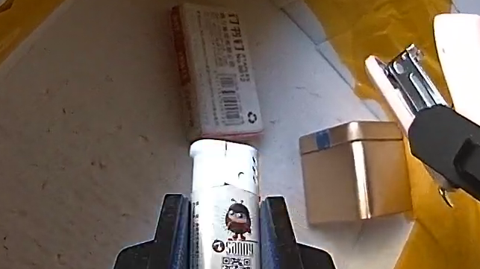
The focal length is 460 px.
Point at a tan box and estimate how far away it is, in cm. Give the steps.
Position in the image: (352, 167)
Edge pixels: (349, 123), (360, 220)
Size in the image = sqrt((360 - 349)^2 + (220 - 123)^2) = 98 px
Actual size ≈ 5.0 cm
Depth = focal length * actual size / size in the image = 460 * 5.0 / 98 = 23.5 cm
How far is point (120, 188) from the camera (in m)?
0.196
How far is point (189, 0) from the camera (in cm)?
24.4
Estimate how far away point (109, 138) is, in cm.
19.9
